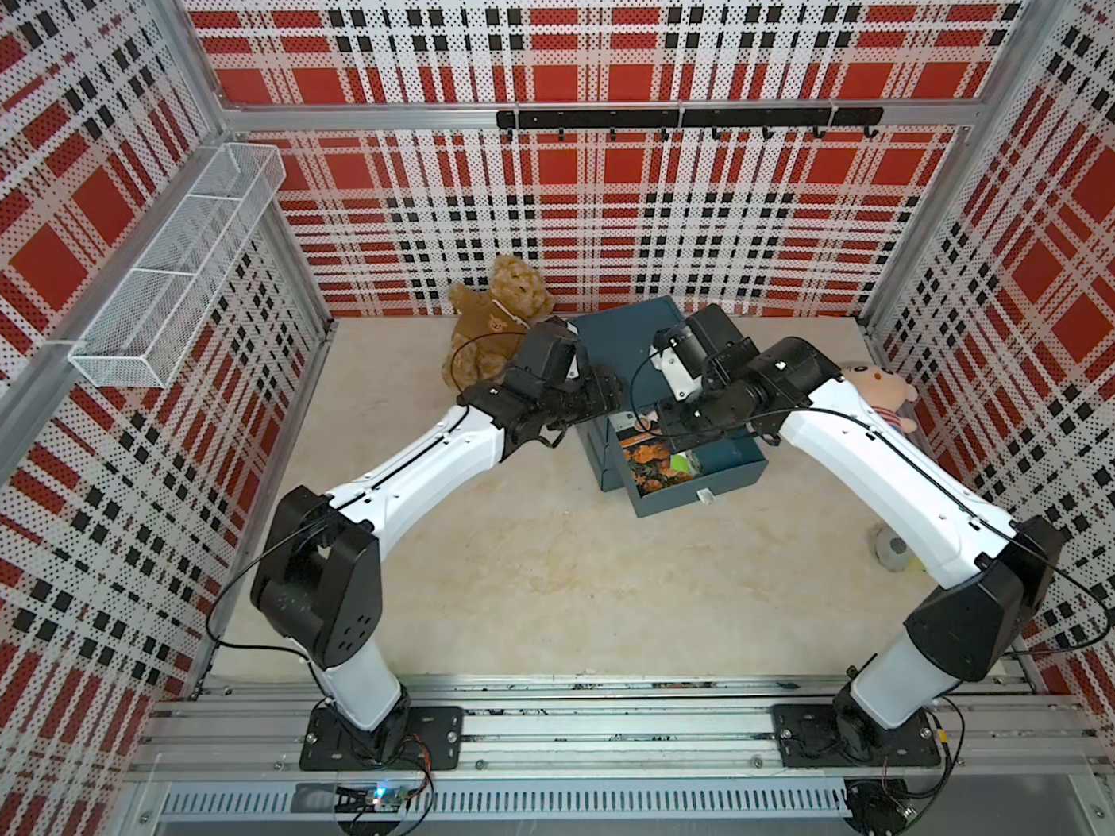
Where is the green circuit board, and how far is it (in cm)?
(349, 800), 73.1 cm
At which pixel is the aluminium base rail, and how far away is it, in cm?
(549, 722), 77.5 cm
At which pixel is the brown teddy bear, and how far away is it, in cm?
(492, 322), 112.0 cm
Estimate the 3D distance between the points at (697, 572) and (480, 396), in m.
0.487
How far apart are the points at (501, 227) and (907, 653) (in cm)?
91.3
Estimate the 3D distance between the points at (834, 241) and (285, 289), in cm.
108.6
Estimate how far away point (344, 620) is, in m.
0.449
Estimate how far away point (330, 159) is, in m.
0.987
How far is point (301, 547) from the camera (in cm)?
49.1
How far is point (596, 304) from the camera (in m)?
1.279
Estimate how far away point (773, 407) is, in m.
0.517
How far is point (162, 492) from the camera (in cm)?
80.1
